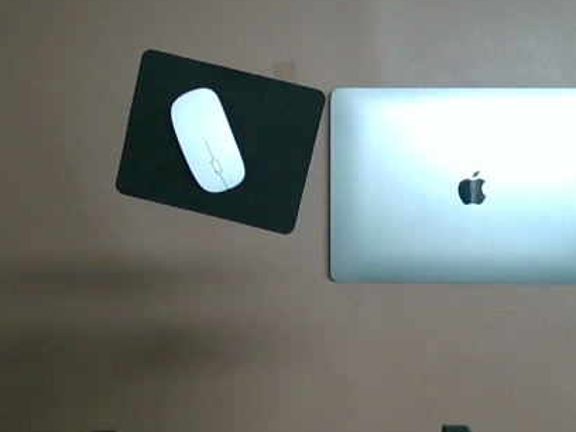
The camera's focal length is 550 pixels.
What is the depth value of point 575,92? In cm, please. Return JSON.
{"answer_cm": 56.5}

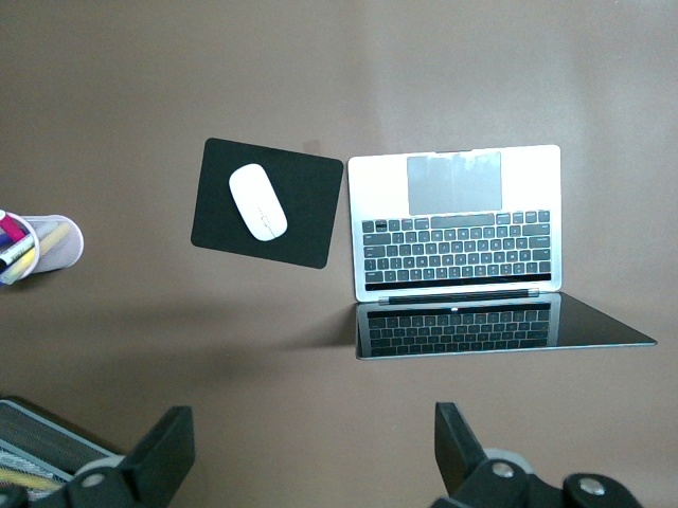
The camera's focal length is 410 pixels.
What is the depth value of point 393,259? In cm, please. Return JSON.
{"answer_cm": 60.1}

